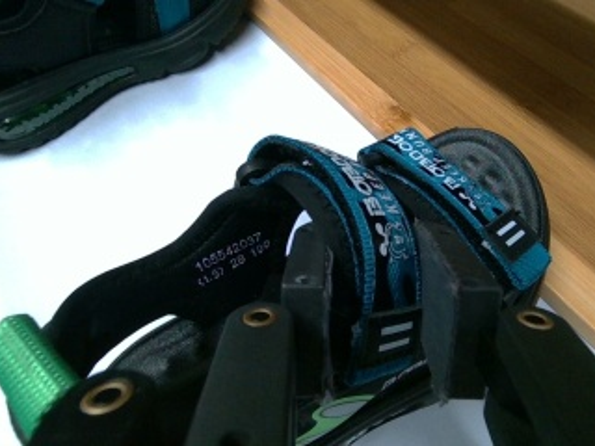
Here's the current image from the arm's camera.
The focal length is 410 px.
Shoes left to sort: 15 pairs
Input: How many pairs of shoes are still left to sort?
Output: There are 15 pairs of shoes left to sort.
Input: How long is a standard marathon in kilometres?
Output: A standard marathon is about 42.2 kilometres long.
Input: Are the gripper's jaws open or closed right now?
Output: partly open
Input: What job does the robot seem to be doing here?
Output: handling a sandal
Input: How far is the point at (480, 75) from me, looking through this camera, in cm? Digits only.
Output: 22.3
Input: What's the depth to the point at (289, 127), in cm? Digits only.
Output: 22.5
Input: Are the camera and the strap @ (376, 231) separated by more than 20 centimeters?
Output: No
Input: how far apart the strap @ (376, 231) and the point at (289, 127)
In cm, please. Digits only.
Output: 14.8
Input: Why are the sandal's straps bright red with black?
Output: The straps aren't red; they are blue and black.
